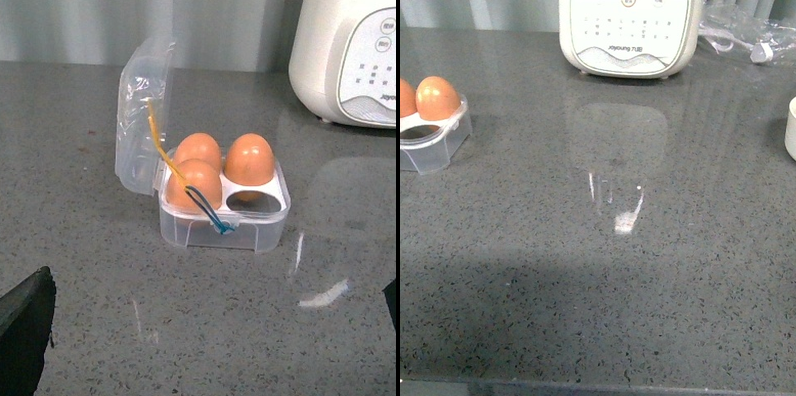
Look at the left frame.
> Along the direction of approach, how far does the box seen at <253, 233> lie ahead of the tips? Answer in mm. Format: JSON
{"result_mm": 168}
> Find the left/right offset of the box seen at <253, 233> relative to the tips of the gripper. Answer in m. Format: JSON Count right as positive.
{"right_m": 0.041}
